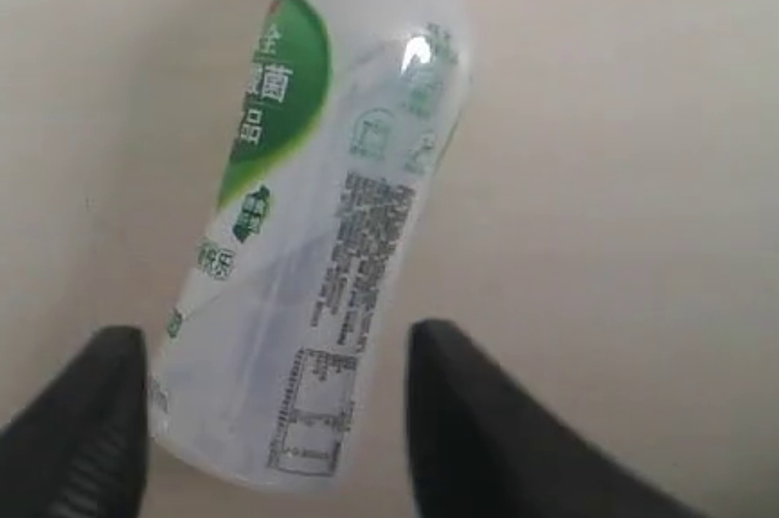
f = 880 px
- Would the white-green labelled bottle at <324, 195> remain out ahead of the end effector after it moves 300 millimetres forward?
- no
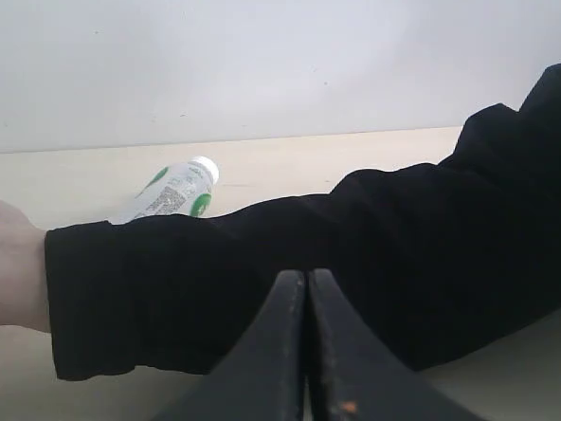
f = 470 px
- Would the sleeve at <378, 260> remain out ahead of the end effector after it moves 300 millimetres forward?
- no
